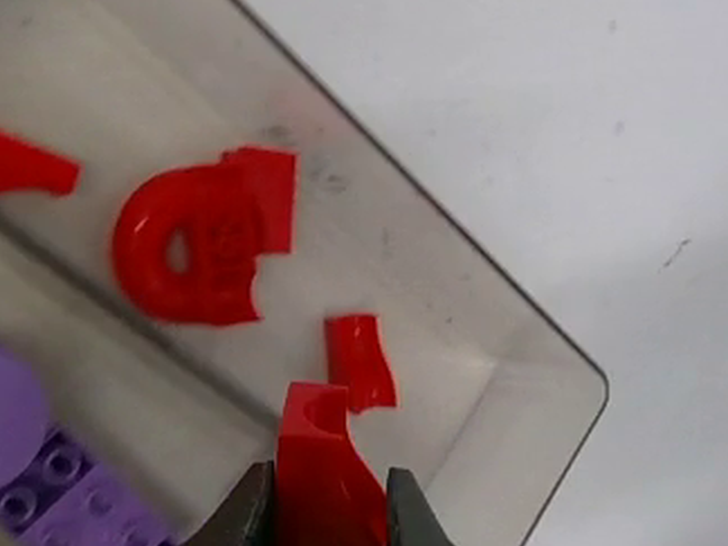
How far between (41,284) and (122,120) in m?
0.053

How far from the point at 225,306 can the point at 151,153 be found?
0.050 meters

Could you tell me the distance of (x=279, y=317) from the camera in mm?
286

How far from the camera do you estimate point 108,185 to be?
258 millimetres

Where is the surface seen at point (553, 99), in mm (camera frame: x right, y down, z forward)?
(71, -64, 339)

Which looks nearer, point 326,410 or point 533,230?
point 326,410

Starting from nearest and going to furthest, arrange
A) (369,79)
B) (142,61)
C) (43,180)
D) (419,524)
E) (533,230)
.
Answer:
1. (419,524)
2. (43,180)
3. (142,61)
4. (369,79)
5. (533,230)

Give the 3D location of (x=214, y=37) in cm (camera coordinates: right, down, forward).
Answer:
(-4.2, -6.6, 25.8)

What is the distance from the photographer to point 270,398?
28.5 centimetres

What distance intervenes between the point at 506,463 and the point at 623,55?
0.171 m

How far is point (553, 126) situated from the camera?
0.340 m

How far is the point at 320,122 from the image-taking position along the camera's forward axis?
27.0cm

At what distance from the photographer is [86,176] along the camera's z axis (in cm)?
25.5

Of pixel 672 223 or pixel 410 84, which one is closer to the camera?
pixel 410 84

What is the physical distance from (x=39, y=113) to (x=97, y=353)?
0.069m

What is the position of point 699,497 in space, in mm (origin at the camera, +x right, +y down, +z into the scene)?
(155, 103, 393)

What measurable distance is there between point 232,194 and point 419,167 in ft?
0.257

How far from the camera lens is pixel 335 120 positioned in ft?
0.879

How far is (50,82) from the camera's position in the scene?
25.0 centimetres

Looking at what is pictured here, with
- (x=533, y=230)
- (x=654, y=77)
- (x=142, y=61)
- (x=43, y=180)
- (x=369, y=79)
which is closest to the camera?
(x=43, y=180)

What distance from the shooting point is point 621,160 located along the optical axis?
14.08 inches

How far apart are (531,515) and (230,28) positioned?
0.552ft

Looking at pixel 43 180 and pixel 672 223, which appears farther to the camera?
pixel 672 223
